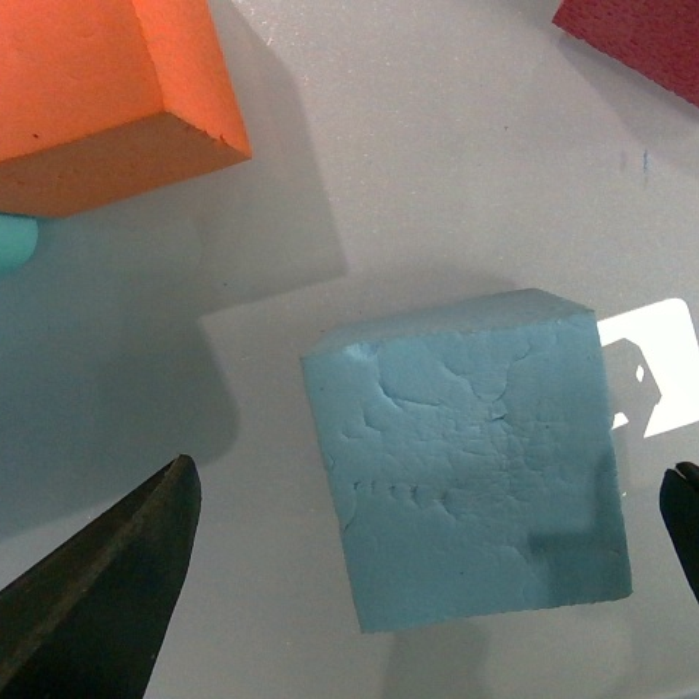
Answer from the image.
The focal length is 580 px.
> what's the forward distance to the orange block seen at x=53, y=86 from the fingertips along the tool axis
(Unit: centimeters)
4.4
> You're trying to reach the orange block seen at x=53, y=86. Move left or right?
left
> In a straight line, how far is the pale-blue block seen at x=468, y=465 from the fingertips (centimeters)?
1.3
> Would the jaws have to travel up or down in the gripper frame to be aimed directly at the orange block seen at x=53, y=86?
up
